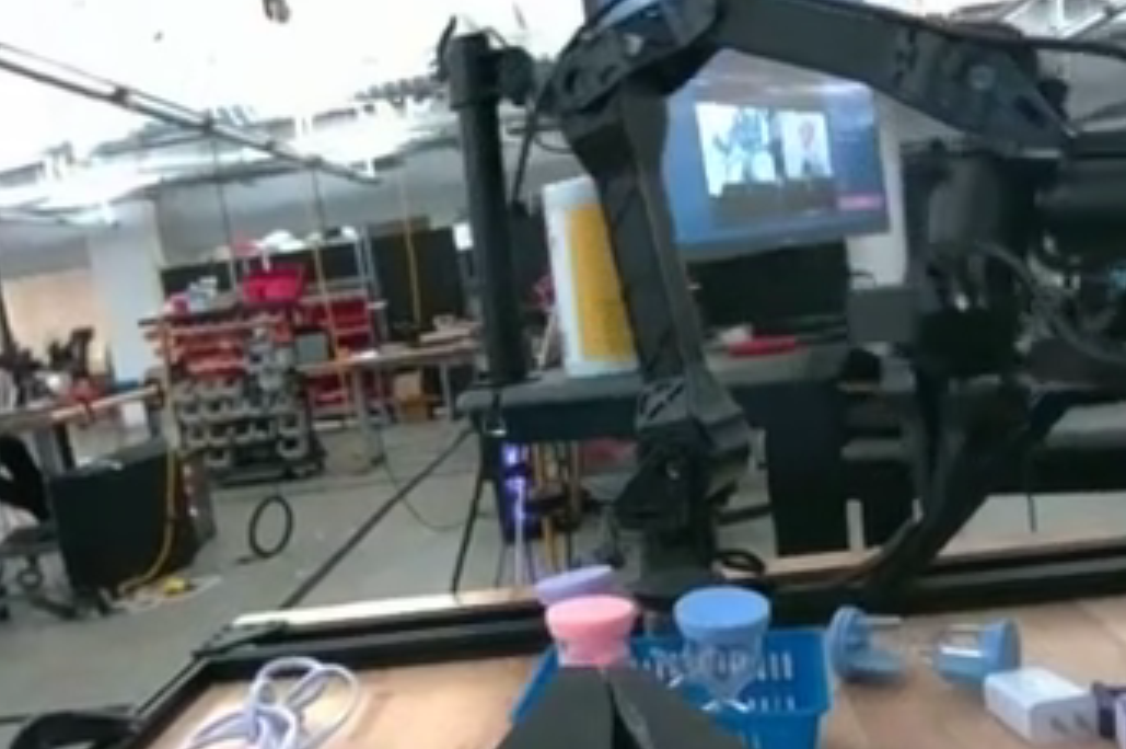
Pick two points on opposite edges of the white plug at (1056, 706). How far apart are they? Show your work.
Real span ≈ 5.2 cm
Opposite edges: (986, 706), (1094, 706)
Span in pixels = 1094 - 986 = 108 px
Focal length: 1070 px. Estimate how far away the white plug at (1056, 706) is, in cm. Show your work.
Distance from the camera = focal length × real span / span in pixels = 1070 × 5.2 / 108 = 51.5 cm
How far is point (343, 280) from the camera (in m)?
5.285
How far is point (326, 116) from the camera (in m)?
4.994
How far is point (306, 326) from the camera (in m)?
5.278
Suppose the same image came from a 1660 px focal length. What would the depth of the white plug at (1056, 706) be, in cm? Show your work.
Distance from the camera = focal length × real span / span in pixels = 1660 × 5.2 / 108 = 79.9 cm
